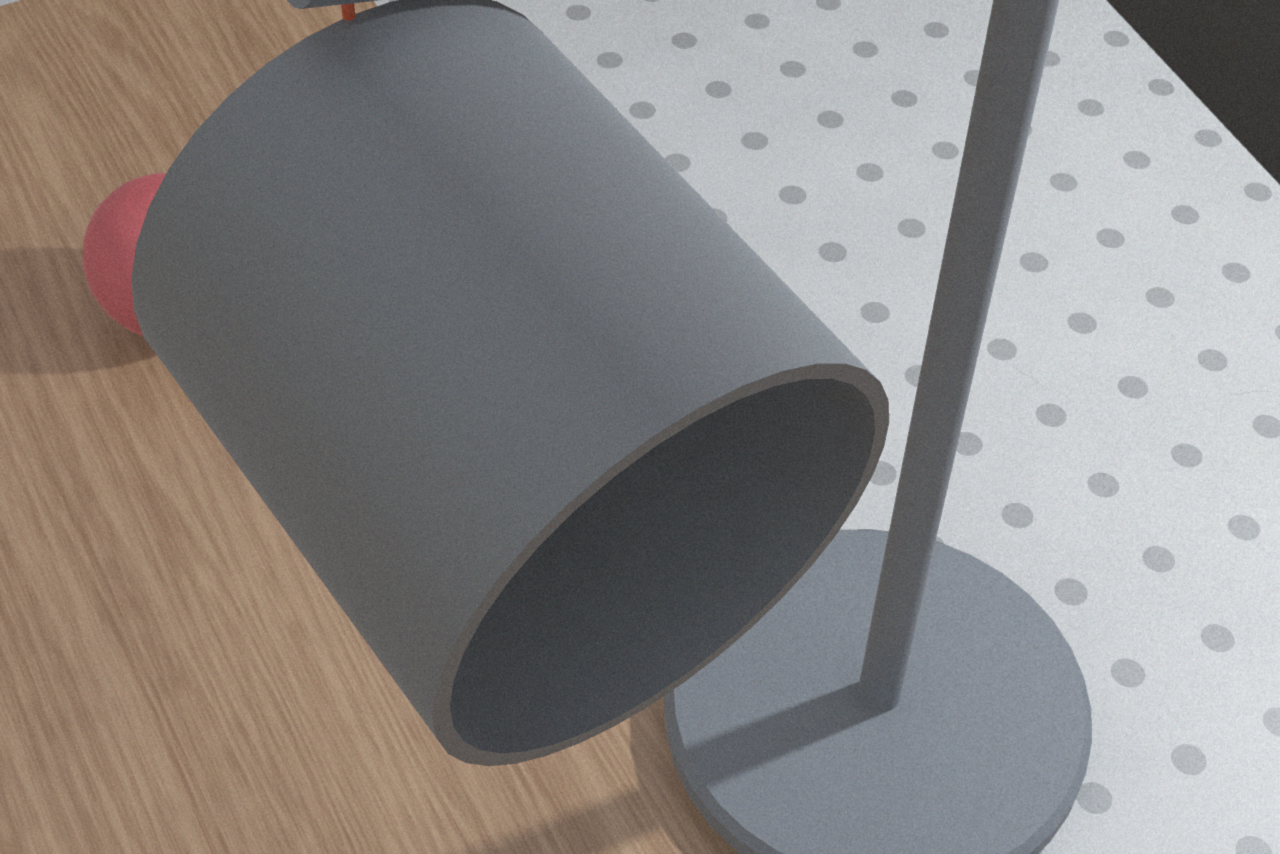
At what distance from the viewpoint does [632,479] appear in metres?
0.346

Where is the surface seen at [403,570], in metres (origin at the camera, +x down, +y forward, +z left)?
(0.020, 0.271, 0.033)

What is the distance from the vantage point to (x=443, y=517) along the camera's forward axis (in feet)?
0.869

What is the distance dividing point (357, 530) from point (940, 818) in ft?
1.224

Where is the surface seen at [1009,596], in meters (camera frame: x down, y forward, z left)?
(0.058, 0.663, -0.127)

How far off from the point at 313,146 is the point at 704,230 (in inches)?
2.35

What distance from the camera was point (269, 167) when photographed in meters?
0.289

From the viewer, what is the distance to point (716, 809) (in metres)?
0.609

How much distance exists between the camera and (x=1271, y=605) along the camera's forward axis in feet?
2.231

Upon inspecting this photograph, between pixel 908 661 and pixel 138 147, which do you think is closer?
pixel 908 661

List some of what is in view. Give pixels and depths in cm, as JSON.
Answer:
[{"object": "mug", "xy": [497, 370], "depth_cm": 26.6}]

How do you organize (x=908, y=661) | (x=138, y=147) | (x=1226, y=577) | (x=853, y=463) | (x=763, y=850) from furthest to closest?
(x=138, y=147), (x=1226, y=577), (x=908, y=661), (x=763, y=850), (x=853, y=463)

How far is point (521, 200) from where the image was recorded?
0.280m

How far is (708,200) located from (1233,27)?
351 mm

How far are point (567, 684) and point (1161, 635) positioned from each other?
0.397 meters

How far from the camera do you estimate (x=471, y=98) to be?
292 mm

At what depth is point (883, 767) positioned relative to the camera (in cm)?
61.8

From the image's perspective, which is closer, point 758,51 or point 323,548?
point 323,548
